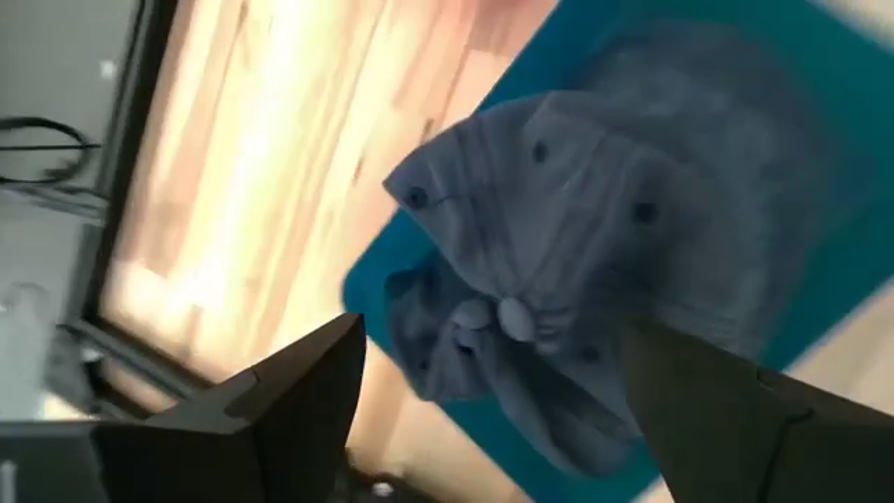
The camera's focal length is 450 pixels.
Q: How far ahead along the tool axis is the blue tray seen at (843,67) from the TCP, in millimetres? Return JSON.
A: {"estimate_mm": 129}
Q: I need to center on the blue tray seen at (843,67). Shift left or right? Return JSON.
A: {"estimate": "right"}
